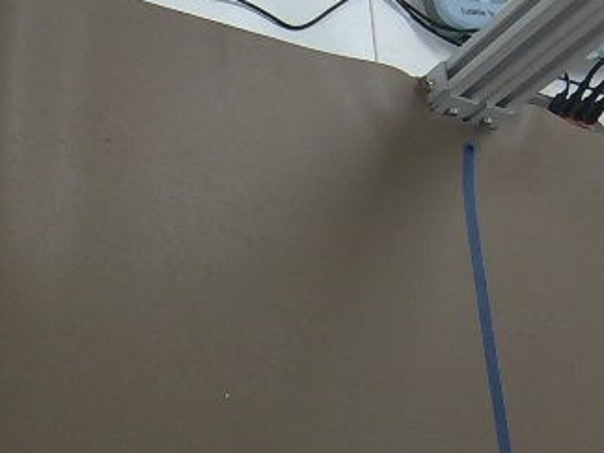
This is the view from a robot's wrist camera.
> Measure how much further back point <243, 125> is relative to point <185, 440>. Tell me briefly.
by 0.114 m
> ok so point <487, 200> and point <263, 181>, which one is further away from the camera in this shot
Answer in a sentence.
Point <487, 200> is the more distant one.
> Please give distance of point <485, 396> from point <291, 60>. Tell me briefly.
About 0.268 m.
> How far off is point <291, 60> from whoever took this picture? Tell me briefly.
Maybe 0.631 m.
